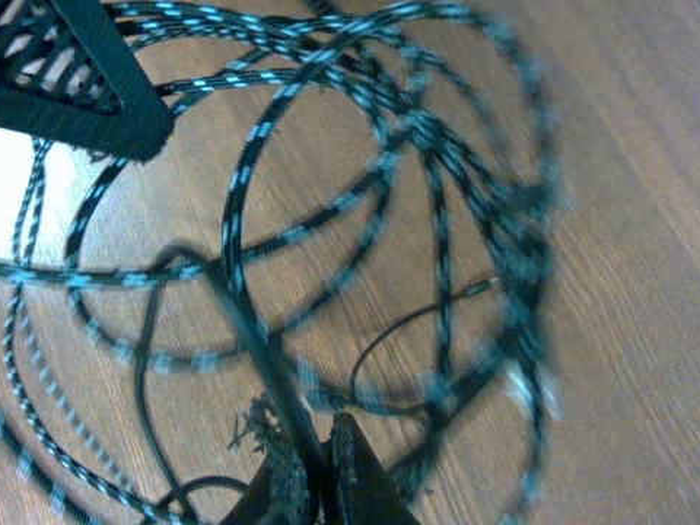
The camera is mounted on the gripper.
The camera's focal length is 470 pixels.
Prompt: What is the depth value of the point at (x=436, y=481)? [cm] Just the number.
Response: 33.0

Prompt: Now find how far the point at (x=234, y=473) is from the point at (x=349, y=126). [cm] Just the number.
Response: 27.9

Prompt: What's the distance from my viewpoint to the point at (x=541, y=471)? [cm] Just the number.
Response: 33.5

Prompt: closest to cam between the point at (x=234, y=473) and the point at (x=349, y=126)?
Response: point at (x=234, y=473)

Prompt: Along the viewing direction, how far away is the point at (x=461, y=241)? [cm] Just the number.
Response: 37.2

